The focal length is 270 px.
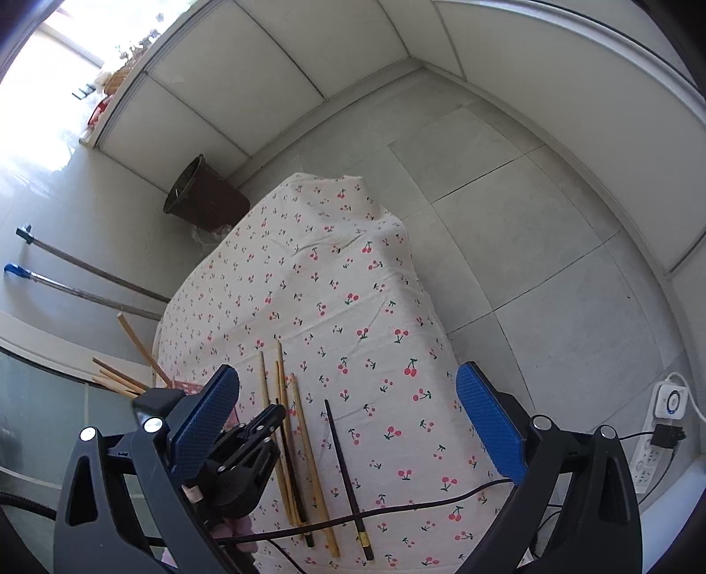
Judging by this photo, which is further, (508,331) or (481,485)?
(508,331)

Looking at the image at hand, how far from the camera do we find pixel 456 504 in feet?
0.572

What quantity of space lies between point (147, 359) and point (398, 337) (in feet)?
0.953

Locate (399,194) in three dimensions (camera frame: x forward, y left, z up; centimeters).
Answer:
(66.6, -13.3, 25.2)

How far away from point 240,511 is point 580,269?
0.615m

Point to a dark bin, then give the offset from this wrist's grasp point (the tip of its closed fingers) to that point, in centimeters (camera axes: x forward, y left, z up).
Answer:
(205,199), offset (71.7, 51.5, 37.1)

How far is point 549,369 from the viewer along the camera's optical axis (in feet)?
1.206

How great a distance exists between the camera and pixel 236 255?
46.0cm

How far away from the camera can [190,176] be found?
0.927 m

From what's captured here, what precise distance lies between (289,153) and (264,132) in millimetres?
147

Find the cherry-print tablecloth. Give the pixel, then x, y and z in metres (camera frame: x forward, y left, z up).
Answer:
(353, 287), at (0.315, -0.006, 0.005)

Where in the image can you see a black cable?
[397, 508]

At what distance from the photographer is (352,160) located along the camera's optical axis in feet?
2.657

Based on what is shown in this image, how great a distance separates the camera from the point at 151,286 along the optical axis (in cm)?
78.8

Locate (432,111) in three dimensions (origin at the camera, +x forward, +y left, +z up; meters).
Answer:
(0.716, -0.274, 0.587)

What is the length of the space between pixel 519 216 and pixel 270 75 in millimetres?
942

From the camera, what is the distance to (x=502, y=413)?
73mm

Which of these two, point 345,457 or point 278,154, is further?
point 278,154

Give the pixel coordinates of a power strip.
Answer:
(647, 462)

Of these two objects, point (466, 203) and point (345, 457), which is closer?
point (345, 457)

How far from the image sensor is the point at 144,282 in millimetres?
766
